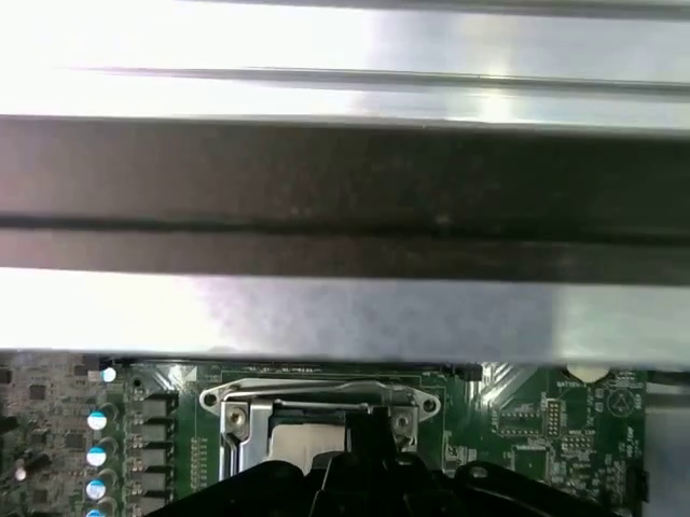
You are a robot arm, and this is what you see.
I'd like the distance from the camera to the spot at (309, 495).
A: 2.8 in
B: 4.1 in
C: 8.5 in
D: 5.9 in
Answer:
B
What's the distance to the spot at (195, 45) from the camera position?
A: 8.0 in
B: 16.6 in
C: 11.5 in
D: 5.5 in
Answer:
A
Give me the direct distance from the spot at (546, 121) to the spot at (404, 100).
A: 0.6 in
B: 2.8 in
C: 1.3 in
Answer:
B
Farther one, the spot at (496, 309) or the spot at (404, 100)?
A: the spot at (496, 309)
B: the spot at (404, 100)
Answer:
B
